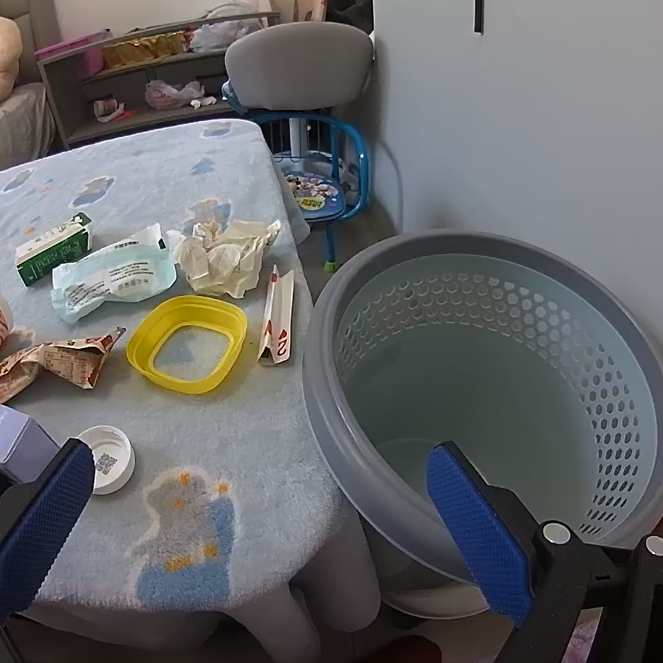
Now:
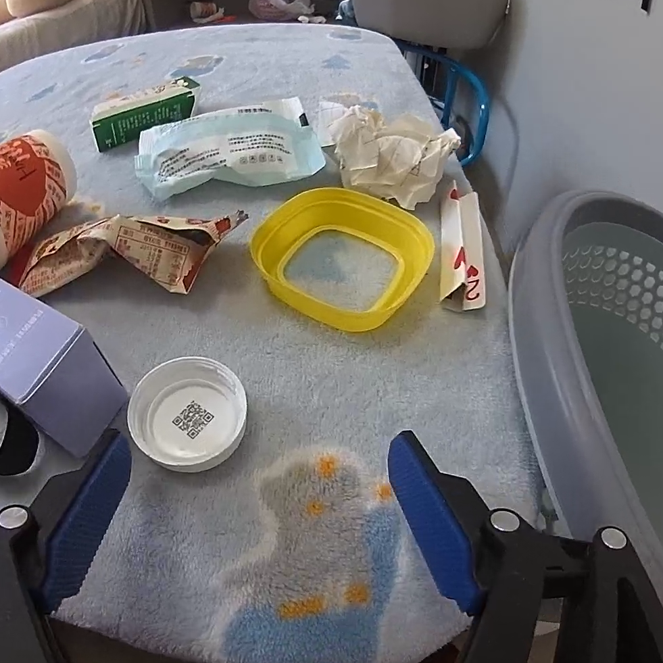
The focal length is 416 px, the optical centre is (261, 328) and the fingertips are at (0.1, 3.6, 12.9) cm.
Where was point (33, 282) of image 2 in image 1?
out of view
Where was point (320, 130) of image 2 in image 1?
[171, 251]
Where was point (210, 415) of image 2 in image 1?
[115, 460]
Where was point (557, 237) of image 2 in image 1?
[334, 300]
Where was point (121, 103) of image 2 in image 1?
[35, 246]
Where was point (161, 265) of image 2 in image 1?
[74, 372]
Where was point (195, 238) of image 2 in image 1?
[93, 351]
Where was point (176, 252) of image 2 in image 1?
[82, 362]
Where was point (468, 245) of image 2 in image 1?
[278, 316]
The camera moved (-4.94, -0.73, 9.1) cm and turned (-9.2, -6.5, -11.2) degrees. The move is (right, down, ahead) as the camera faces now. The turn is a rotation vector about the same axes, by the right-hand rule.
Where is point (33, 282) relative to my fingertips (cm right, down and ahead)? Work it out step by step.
Match in image 1: out of view, so can't triangulate
Depth by eye ~ 17.8 cm
Right of the camera ~ -11.0 cm
Down from the camera ~ -2.2 cm
Offset = (right, down, depth) - fingertips = (-11.0, -2.2, 17.8) - (0.1, 3.6, 12.9) = (-11.1, -5.8, 4.9) cm
Would closing now pinch that exact spot? no
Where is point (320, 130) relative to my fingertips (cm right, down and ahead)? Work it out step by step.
Match in image 1: (171, 251)
Lens distortion: too large to triangulate
Depth by eye ~ 20.9 cm
Right of the camera ~ 3.2 cm
Down from the camera ~ -10.8 cm
Offset = (right, down, depth) - fingertips = (3.2, -10.8, 20.9) - (0.1, 3.6, 12.9) = (3.1, -14.4, 8.0) cm
Would closing now pinch that exact spot? no
